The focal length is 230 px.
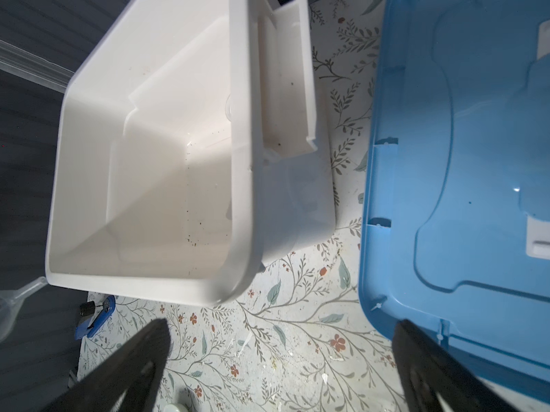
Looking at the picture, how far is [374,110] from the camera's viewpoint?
22.9 centimetres

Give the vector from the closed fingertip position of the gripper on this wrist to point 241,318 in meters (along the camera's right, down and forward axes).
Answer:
(-0.047, 0.096, 0.227)

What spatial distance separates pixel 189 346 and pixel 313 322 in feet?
0.769

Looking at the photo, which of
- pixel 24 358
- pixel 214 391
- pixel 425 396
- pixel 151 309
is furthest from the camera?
pixel 24 358

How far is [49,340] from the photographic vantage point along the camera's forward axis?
2.070 feet

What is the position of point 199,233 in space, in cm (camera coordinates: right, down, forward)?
(-12.4, 4.3, 38.8)

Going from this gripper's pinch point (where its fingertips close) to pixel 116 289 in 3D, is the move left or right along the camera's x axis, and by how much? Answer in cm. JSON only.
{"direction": "left", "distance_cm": 11.6}

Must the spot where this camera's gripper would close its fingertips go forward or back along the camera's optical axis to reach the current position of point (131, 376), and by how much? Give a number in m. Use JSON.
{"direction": "back", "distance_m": 0.022}

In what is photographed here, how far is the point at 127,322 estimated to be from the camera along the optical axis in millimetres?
511

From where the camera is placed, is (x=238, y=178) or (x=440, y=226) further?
(x=440, y=226)

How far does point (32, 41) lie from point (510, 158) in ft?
2.755

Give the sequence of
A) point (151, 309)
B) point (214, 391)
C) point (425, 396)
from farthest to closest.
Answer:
point (151, 309) > point (214, 391) > point (425, 396)

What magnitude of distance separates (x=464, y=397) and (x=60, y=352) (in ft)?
3.025

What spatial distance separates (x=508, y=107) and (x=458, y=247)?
110 millimetres

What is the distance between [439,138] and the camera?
0.200m

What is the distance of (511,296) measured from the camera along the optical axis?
166mm

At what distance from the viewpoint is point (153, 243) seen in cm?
36.6

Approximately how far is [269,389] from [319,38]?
0.413 m

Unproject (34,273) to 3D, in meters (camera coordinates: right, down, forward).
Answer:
(-0.605, 0.160, 0.603)

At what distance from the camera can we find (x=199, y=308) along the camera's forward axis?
0.377 metres

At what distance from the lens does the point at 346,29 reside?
0.267 m

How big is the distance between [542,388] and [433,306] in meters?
0.069

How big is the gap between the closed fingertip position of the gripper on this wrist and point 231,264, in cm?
3.3

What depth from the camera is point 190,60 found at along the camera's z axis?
254mm

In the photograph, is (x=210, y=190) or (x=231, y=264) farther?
(x=210, y=190)

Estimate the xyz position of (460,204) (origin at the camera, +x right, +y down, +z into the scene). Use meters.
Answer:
(0.154, -0.001, 0.187)
